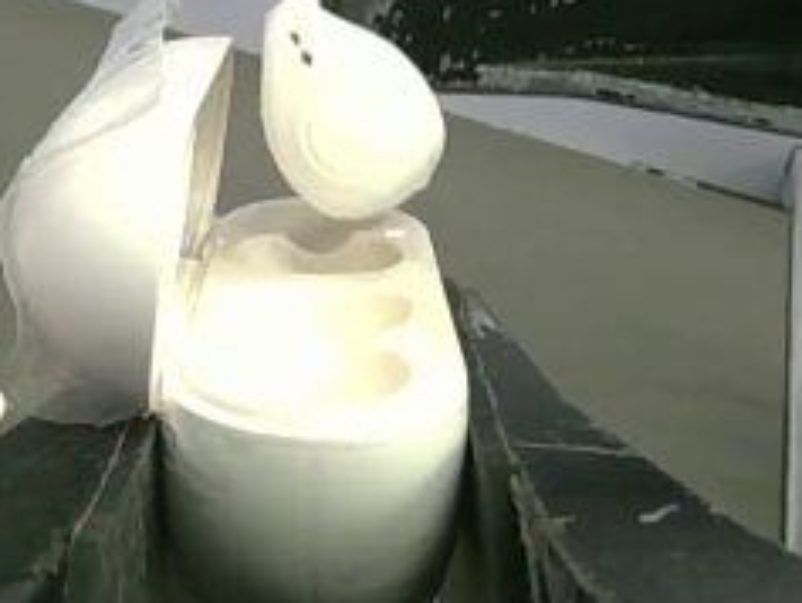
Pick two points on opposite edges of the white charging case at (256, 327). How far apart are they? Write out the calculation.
Physical size ≈ 4.4 cm
Edges: (127, 123), (429, 601)
Size in the image = √((429 - 127)² + (601 - 123)²) = 565 px
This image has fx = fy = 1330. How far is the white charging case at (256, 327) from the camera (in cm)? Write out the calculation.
Depth = focal length · physical size / size in the image = 1330 · 4.4 / 565 = 10.4 cm
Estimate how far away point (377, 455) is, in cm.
9.4
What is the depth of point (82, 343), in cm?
9.8
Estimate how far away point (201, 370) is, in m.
0.102
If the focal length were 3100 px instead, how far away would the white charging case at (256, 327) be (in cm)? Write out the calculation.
Depth = focal length · physical size / size in the image = 3100 · 4.4 / 565 = 24.1 cm
